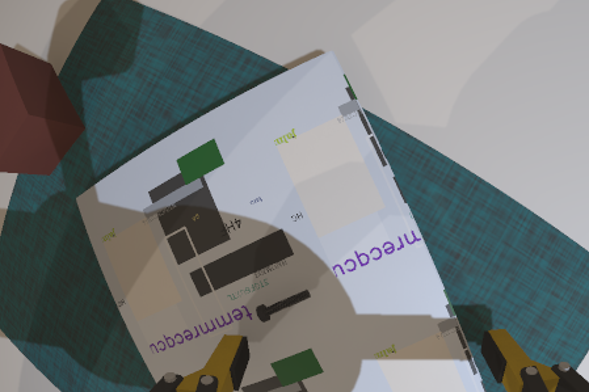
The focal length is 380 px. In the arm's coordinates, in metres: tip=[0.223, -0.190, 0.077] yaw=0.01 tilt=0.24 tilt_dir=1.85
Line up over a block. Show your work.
Block: at (22, 112)
Spot straight below the gripper: (367, 344)
Offset right in the image ≈ -0.161 m
Offset up in the image ≈ 0.108 m
Image right, in the arm's axes = (cos(yaw), sin(yaw)) = (cos(0.01), sin(0.01)) = (1.000, 0.010)
Image up, in the arm's axes = (-sin(yaw), cos(yaw)) = (-0.010, 1.000)
Move = offset right · image right + offset up · image up = -0.161 · (1.000, 0.010) + 0.108 · (-0.010, 1.000) = (-0.162, 0.106) m
New position = tip + move = (0.223, -0.190) + (-0.162, 0.106) = (0.061, -0.084) m
Length of the move = √((-0.162)² + 0.106²) = 0.194 m
Already lined up (within 0.02 m)? 0.194 ≥ 0.02, so no
